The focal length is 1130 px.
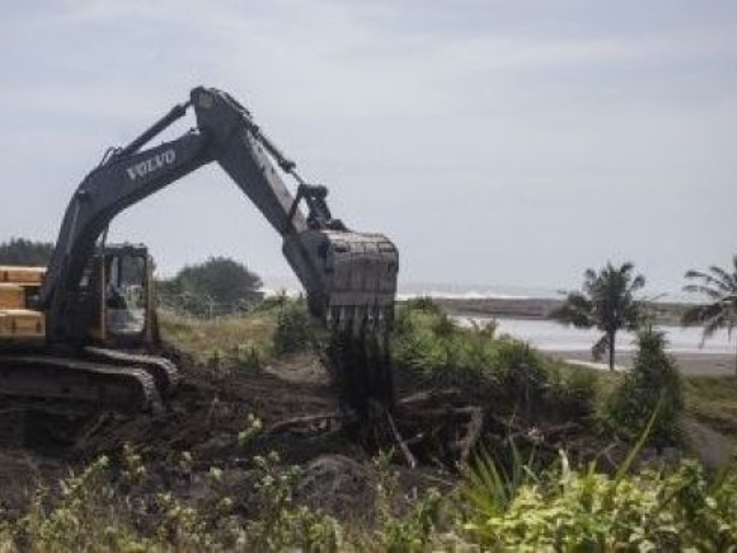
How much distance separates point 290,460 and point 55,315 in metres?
6.13

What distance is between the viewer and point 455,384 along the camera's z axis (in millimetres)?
25906

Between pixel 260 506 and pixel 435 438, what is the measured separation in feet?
21.7

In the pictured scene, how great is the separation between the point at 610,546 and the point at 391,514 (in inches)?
124

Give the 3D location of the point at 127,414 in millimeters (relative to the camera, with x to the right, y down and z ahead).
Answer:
(-3544, 2033, 16571)

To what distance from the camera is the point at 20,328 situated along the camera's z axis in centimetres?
1775

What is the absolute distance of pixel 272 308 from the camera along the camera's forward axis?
38347mm

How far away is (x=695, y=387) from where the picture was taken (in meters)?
45.2

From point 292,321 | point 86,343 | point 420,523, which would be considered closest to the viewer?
point 420,523

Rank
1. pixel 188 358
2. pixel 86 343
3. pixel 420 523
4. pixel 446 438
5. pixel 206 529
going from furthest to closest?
1. pixel 188 358
2. pixel 86 343
3. pixel 446 438
4. pixel 206 529
5. pixel 420 523

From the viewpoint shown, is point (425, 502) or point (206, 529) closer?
point (425, 502)

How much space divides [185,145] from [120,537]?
1084 centimetres

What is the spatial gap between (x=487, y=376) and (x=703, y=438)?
5163mm

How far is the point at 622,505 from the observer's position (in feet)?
17.0

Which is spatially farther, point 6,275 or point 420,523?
point 6,275

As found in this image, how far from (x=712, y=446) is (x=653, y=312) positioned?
2801 cm

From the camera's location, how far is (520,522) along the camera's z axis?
198 inches

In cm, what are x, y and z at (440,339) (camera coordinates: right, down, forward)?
(175, 153, 2773)

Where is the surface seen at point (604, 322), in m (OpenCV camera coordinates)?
(10.78, 2.10, 51.83)

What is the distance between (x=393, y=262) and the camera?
1422 cm

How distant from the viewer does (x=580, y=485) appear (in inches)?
213

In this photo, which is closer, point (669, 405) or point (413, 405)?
point (413, 405)

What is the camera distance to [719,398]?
43663mm
